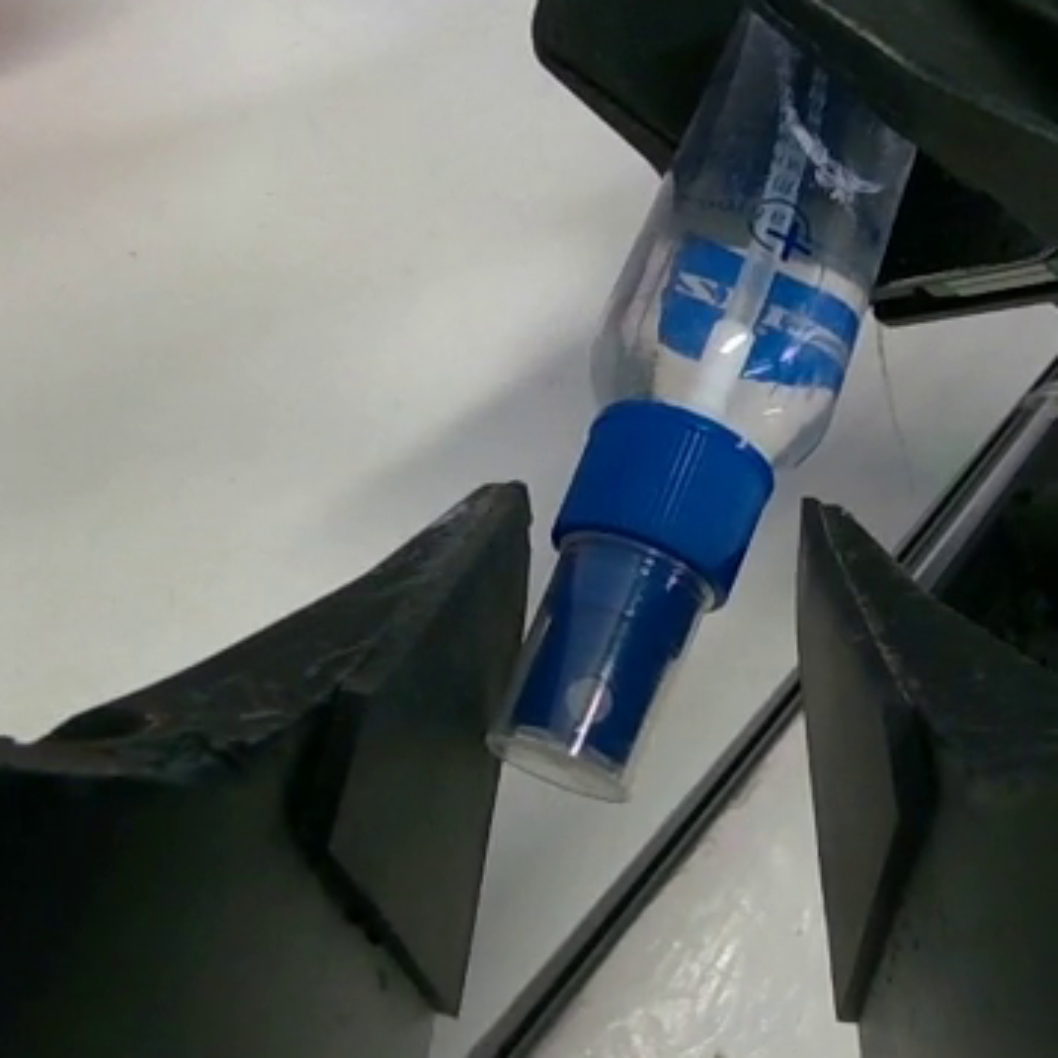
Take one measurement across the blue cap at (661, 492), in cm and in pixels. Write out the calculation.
Physical size ≈ 2.1 cm
Edge pixels: (581, 461), (753, 527)
Apparent size = √((753 - 581)² + (527 - 461)²) = 184 px
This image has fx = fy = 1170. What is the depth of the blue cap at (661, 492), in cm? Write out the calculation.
Distance = focal length × physical size / apparent size = 1170 × 2.1 / 184 = 13.4 cm
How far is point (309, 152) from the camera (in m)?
0.396
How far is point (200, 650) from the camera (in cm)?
30.7
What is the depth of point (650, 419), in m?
0.131
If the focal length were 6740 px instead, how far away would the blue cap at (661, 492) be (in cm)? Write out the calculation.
Distance = focal length × physical size / apparent size = 6740 × 2.1 / 184 = 76.9 cm
